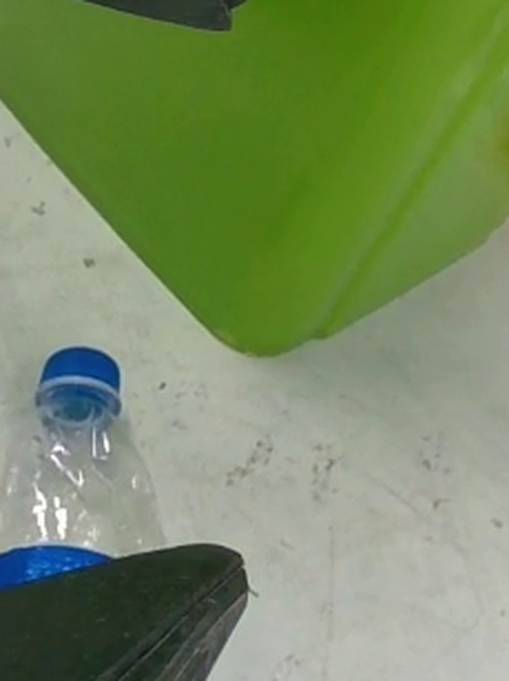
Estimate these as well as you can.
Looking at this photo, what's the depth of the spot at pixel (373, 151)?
~34.3 cm
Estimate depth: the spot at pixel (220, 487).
~40.1 cm
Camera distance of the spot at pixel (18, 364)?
~40.7 cm
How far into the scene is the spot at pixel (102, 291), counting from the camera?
~44.3 cm
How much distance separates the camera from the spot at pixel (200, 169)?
~39.6 cm
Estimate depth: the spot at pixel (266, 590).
~37.8 cm
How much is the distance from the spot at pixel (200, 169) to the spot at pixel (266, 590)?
~17.0 cm
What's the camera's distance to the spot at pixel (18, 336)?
~41.6 cm
